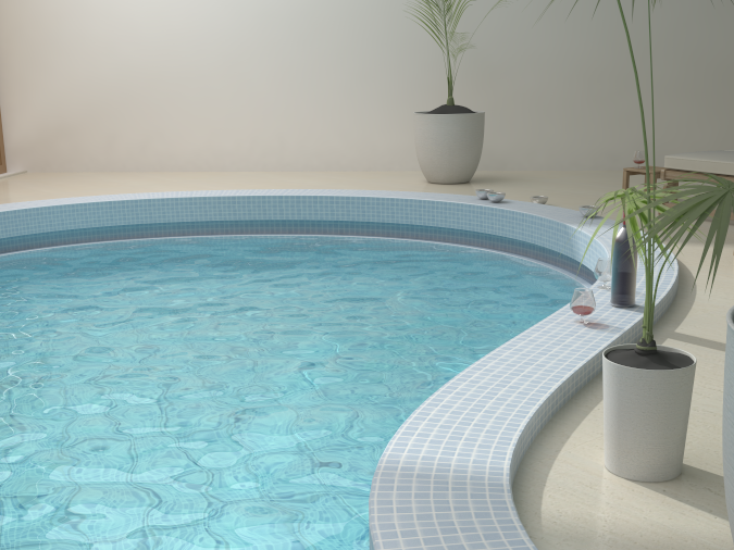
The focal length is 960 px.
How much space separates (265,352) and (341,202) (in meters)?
3.19

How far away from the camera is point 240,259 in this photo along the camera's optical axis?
6978 millimetres

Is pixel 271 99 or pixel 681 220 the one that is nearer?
pixel 681 220

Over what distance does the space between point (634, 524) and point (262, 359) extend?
8.28ft

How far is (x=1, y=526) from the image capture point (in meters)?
2.95

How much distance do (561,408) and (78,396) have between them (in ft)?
6.92

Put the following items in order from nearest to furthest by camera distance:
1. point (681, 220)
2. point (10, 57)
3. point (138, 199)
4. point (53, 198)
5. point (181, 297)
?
point (681, 220) < point (181, 297) < point (138, 199) < point (53, 198) < point (10, 57)

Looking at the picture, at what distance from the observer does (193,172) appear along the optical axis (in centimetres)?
1028

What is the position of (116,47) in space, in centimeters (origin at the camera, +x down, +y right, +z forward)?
(-238, -262, 1012)

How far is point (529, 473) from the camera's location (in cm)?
268

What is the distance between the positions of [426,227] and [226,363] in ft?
11.0

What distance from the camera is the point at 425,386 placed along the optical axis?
165 inches

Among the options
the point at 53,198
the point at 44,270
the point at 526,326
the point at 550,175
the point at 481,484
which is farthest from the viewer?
the point at 550,175

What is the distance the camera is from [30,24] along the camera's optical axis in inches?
400

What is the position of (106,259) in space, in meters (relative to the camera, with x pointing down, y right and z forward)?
(-0.11, -1.91, 7.05)

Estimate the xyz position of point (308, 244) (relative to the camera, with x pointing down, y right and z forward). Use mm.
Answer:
(-241, -458, 7521)

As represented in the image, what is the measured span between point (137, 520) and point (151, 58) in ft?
25.9

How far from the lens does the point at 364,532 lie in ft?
9.49

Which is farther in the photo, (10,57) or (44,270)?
(10,57)

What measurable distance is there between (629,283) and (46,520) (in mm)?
2497

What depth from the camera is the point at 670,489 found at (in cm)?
257

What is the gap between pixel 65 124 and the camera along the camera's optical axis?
1036 centimetres

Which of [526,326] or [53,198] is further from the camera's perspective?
[53,198]
